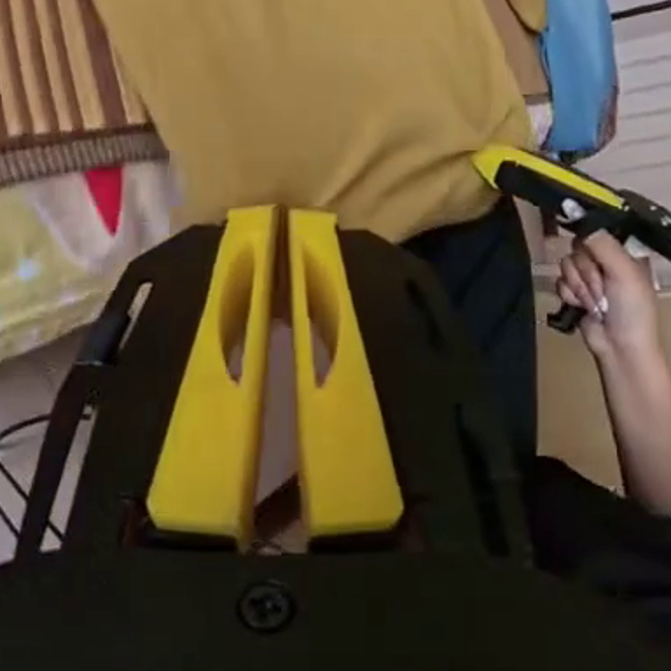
How much farther from the camera is the spot at (624,18) than the spot at (526,362)?
[A] 0.638 m
[B] 1.205 m
[B] 1.205 m
How far does the camera sit from the spot at (656,48)?
[A] 6.984 m
[B] 1.702 m
[C] 3.447 m
[D] 0.840 m
[B] 1.702 m
Guess how far the spot at (581,131) is from the lens.
[A] 0.636 m
[B] 0.365 m
[A] 0.636 m
How much distance separates the camera from the spot at (519,364)?
[A] 0.289 m
[B] 0.420 m
[B] 0.420 m
The spot at (560,67) or the spot at (30,371): which one is nearer the camera?
[A] the spot at (560,67)
[B] the spot at (30,371)
[A] the spot at (560,67)
Tell me how far it is between the spot at (624,18) and the spot at (656,48).
[A] 0.048 m
[B] 0.470 m
[C] 0.103 m
[D] 0.220 m
[D] 0.220 m
